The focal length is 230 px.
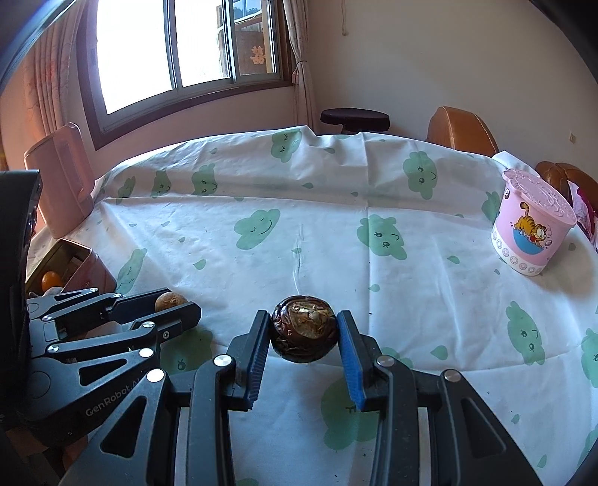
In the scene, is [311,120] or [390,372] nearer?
[390,372]

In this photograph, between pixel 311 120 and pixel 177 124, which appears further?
pixel 311 120

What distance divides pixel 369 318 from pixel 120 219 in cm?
36.0

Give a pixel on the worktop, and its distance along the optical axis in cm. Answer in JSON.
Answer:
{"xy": [336, 239], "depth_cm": 20.6}

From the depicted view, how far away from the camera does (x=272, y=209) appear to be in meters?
0.252

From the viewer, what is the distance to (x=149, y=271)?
18.8cm

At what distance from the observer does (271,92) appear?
1.584 metres

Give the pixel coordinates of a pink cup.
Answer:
[531,228]

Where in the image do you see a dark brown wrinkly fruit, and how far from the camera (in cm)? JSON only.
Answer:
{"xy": [304, 328], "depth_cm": 10.6}

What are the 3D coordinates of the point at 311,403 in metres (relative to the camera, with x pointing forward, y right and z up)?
(0.108, 0.005, -0.080)

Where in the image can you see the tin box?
[88,271]

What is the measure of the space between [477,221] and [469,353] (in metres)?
0.181

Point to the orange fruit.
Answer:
(51, 281)

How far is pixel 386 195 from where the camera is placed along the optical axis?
0.244 m

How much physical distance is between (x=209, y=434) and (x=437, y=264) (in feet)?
0.662

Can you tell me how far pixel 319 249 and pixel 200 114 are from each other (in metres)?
1.471

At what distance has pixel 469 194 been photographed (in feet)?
0.737

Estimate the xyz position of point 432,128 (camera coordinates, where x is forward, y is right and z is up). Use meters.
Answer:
(1.256, 0.937, 0.926)

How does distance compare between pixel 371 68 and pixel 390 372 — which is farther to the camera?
pixel 371 68

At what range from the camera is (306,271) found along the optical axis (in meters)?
0.180

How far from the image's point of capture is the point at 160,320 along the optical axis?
119 millimetres

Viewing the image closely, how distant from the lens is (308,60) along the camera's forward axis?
5.487 ft
